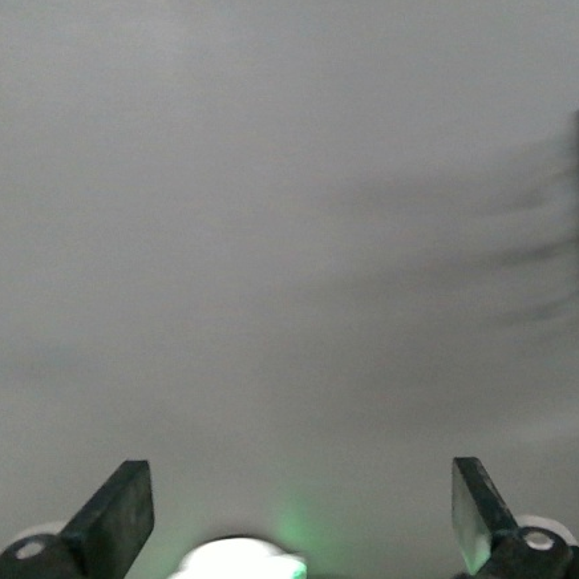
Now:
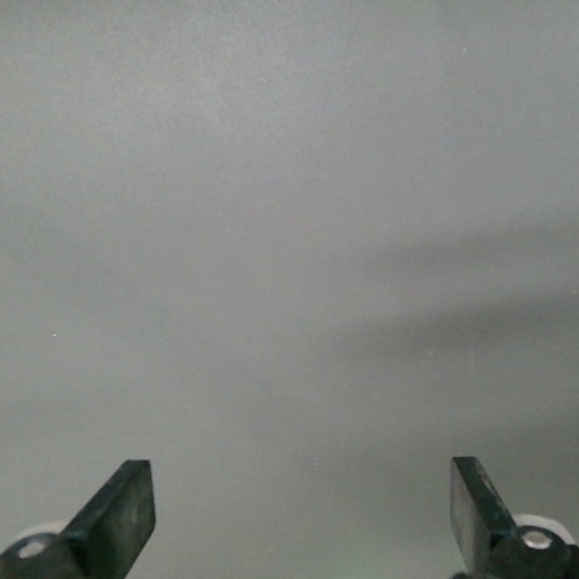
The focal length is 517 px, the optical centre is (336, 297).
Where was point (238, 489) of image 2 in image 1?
[44, 442]
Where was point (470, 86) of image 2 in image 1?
[211, 75]
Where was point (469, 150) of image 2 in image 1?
[217, 134]
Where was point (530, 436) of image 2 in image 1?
[304, 387]
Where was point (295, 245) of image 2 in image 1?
[64, 220]
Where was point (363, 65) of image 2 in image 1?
[106, 51]
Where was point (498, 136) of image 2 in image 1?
[243, 121]
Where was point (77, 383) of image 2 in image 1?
out of view
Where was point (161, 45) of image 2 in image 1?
out of view
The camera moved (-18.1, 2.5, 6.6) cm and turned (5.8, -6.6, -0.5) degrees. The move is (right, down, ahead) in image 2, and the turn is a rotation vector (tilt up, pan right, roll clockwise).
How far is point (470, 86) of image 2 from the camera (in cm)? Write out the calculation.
In image 1: (211, 75)
Lens distortion: small
Corrected for the turn = (211, 75) rotated by (-5.8, 6.6, 0.5) degrees = (278, 138)
Parallax in x = 278 - 470 = -192 px
Pixels from centre = 278 - 336 = -58 px
Depth = (focal length * move right - pixels from centre * move ahead) / parallax = (517 * (-18.1) - (-58) * 6.6) / (-192) = (-9357.7 - (-382.8)) / (-192) = -8974.9 / (-192) = 46.7 cm
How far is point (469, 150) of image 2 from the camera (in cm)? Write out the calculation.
In image 1: (217, 134)
Lens distortion: small
Corrected for the turn = (217, 134) rotated by (-5.8, 6.6, 0.5) degrees = (282, 192)
Parallax in x = 282 - 469 = -187 px
Pixels from centre = 282 - 336 = -54 px
Depth = (focal length * move right - pixels from centre * move ahead) / parallax = (517 * (-18.1) - (-54) * 6.6) / (-187) = (-9357.7 - (-356.4)) / (-187) = -9001.3 / (-187) = 48.1 cm
